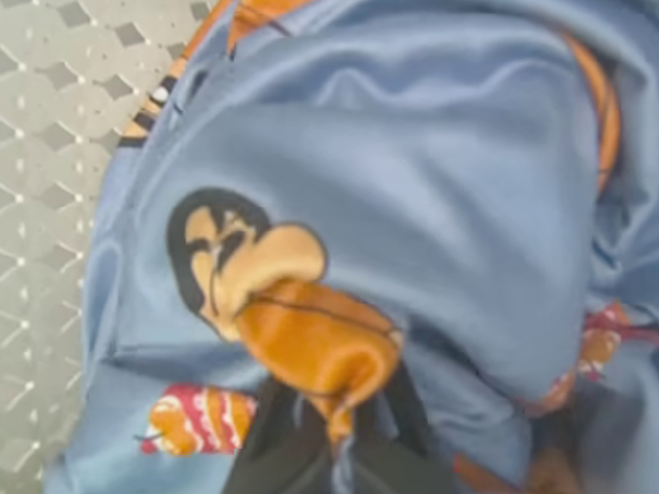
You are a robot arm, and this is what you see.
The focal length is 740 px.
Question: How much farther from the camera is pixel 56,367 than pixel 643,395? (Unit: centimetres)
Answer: 5.0

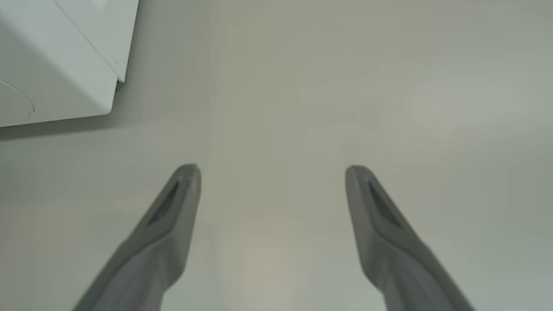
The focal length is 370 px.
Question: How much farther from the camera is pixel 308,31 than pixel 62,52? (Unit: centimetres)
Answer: 13.0

